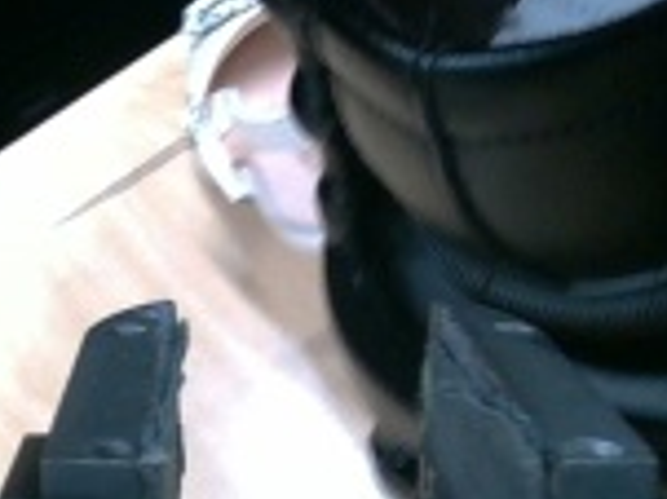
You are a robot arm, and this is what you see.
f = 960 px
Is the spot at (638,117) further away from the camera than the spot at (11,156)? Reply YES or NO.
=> NO
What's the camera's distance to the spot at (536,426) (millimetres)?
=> It's roughly 79 millimetres from the lens.
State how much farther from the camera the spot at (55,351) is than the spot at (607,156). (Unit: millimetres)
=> Estimated 226 millimetres.
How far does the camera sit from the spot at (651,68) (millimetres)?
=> It's 130 millimetres away.
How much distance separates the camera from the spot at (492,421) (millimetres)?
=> Roughly 86 millimetres.
